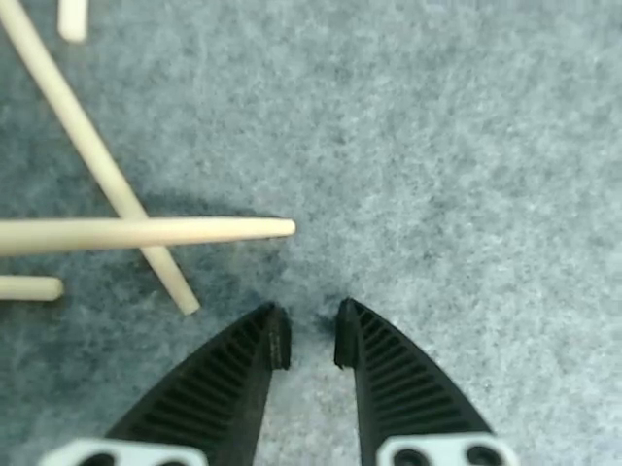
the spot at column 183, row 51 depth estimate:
10.7cm.
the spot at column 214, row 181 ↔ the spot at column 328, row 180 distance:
2.9cm.
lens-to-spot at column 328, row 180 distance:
11.4cm.
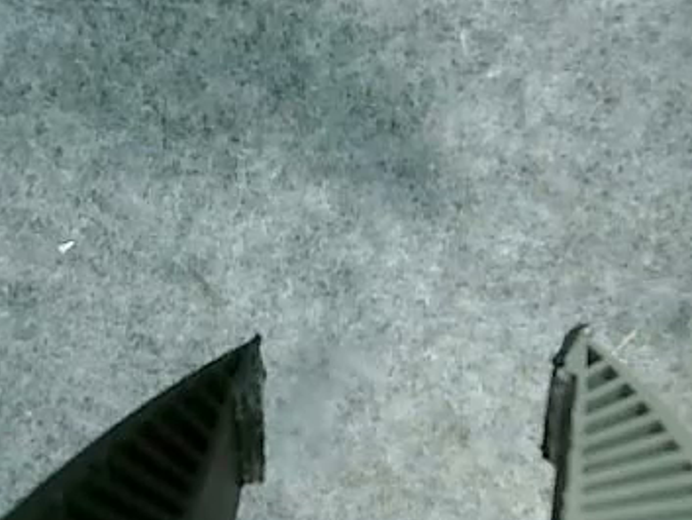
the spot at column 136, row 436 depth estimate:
10.7cm.
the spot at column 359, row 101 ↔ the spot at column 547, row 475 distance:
7.5cm.
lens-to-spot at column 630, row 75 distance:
15.1cm.
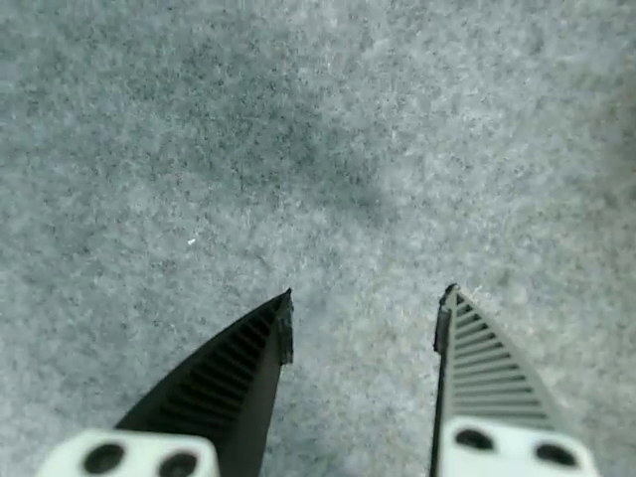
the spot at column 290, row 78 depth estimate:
14.9cm.
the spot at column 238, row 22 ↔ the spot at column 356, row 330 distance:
11.2cm.
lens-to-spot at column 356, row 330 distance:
16.0cm.
